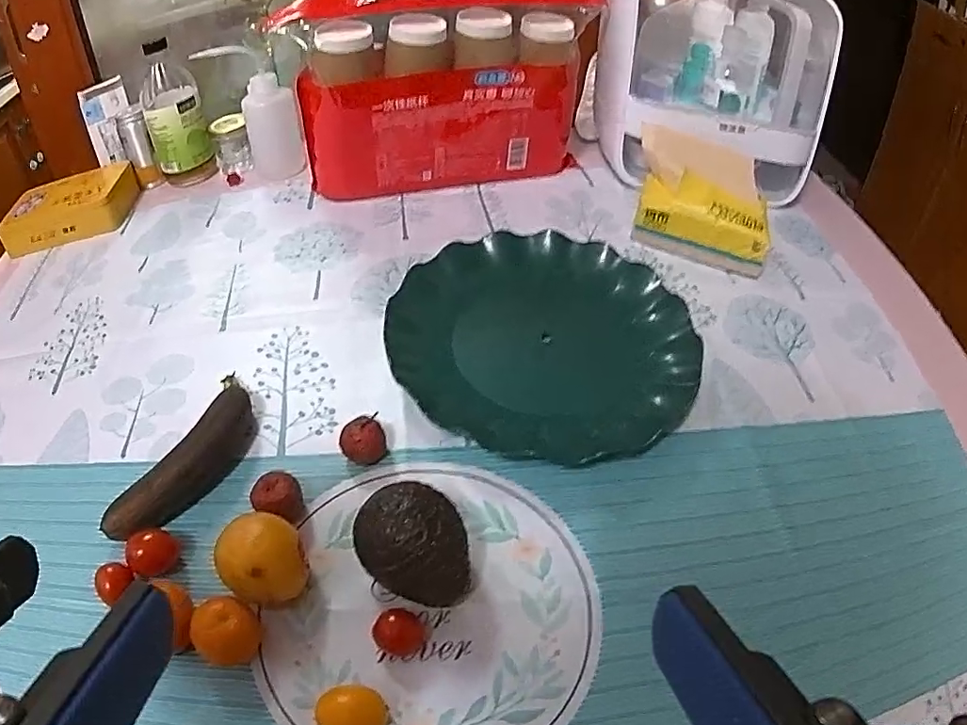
At the same distance, could all of the green leaf-shaped plate located at column 542, row 345 be captured in a frame sized to just contain the dark avocado?
No
Could the robot's hand less easily wrap fully around the green leaf-shaped plate located at column 542, row 345 than around the dark avocado?
Yes
Is it wrong to say the dark avocado isn't to the right of the cherry tomato located at column 151, row 548?
Yes
If the arm was aimed at the printed circle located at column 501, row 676 but stopped at the cherry tomato located at column 151, row 548, on which side of its target did it miss, left or right?
Left
